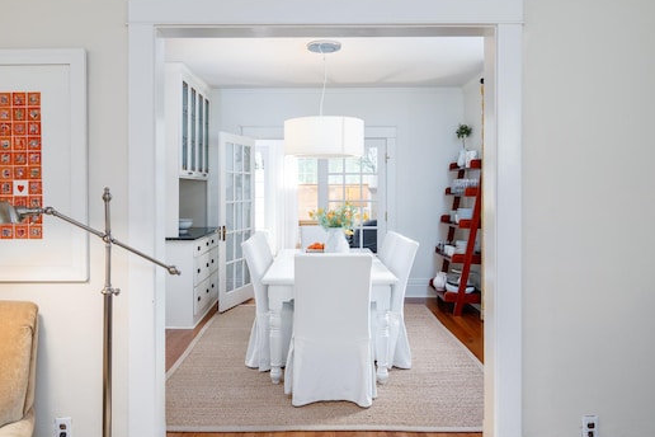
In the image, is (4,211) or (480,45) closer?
(4,211)

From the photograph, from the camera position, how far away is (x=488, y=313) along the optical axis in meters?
2.35

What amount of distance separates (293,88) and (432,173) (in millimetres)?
1865

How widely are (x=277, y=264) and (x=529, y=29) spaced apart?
2.45 meters

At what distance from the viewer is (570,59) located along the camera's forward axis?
2.28 m

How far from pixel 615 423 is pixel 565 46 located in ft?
5.01

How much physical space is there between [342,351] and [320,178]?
382 centimetres

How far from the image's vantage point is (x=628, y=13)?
228 centimetres

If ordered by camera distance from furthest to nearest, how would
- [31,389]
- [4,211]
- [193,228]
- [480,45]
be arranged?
[193,228]
[480,45]
[31,389]
[4,211]

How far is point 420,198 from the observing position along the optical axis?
6.58 meters

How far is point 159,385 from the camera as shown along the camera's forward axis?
226cm

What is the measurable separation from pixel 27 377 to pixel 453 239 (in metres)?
5.10

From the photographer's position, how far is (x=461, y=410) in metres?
3.18

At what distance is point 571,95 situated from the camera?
228 cm

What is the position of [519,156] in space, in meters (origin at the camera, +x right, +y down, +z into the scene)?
(0.76, -0.24, 2.26)

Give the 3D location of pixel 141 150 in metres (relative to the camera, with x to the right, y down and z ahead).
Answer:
(-0.73, -0.27, 2.21)

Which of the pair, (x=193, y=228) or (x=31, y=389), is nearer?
(x=31, y=389)

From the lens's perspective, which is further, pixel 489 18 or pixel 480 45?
pixel 480 45

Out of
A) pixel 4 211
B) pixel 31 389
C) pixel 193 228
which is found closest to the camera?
pixel 4 211

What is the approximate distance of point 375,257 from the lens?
4.83m

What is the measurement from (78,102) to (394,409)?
2.27 metres

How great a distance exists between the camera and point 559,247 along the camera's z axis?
229 cm

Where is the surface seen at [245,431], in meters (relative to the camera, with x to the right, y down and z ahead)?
(-0.43, 1.11, 2.91)
